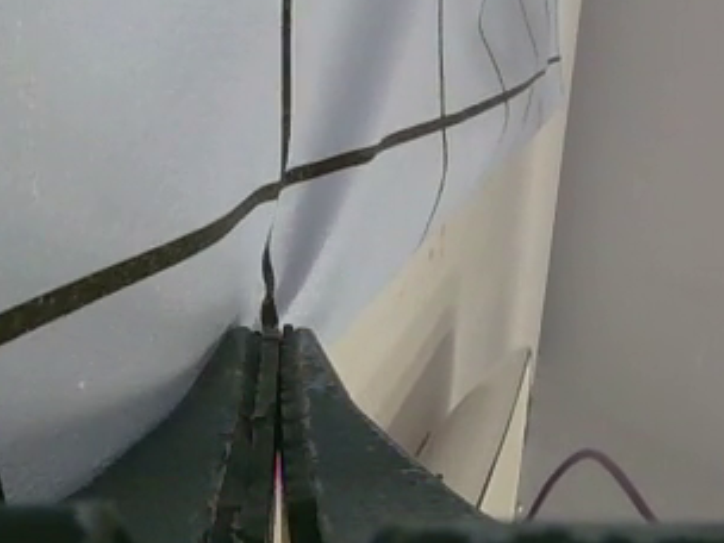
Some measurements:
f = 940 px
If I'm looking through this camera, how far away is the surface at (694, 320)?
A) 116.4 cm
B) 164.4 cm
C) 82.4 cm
C
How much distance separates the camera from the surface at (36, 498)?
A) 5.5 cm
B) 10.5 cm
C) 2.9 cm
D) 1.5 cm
B
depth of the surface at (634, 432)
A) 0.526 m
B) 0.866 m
B
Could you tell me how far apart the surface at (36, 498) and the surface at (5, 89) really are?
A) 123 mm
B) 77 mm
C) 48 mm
C
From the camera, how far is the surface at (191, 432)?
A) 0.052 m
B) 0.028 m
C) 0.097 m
C
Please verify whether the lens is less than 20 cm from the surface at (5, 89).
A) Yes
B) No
A
